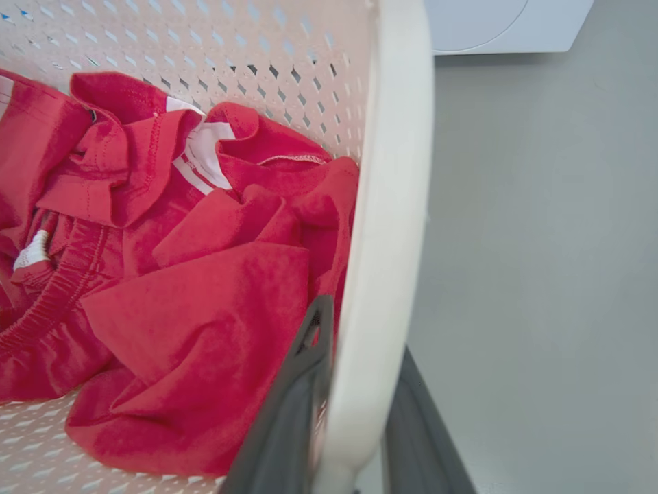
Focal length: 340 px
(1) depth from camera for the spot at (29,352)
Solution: 180 mm
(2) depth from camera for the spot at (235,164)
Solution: 183 mm
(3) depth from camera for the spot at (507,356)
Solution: 199 mm
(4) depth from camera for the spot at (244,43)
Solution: 164 mm
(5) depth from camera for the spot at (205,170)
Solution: 196 mm
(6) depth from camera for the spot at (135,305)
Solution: 149 mm
